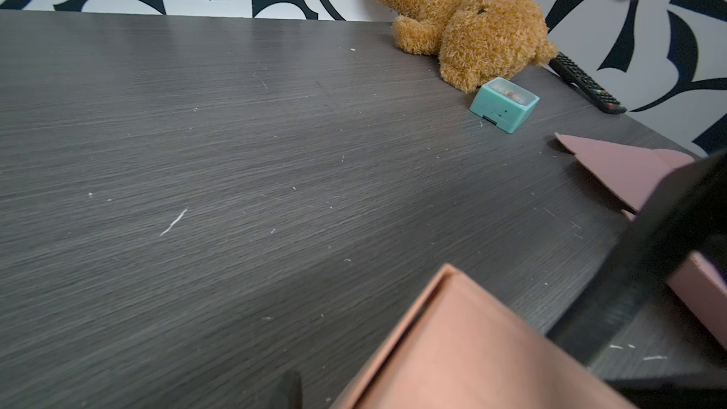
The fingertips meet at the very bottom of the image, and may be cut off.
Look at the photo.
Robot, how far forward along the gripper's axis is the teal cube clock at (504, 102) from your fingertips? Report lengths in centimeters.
29.5 cm
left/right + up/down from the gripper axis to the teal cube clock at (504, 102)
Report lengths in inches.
right 7.9 in and up 2.5 in
